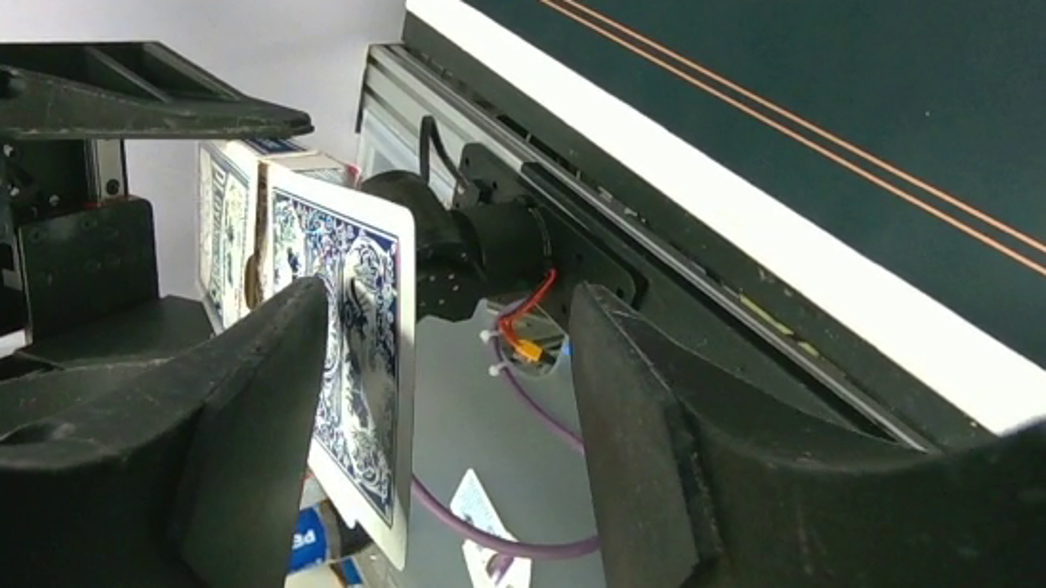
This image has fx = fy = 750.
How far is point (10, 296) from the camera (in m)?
0.24
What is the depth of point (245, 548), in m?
0.09
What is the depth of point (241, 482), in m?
0.09
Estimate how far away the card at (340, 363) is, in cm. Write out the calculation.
Physical size ≈ 6.7 cm
Opposite edges: (340, 186), (340, 512)
Size in the image = 512 - 186 = 326 px
Distance from the camera = focal length * physical size / size in the image = 750 * 6.7 / 326 = 15.4 cm
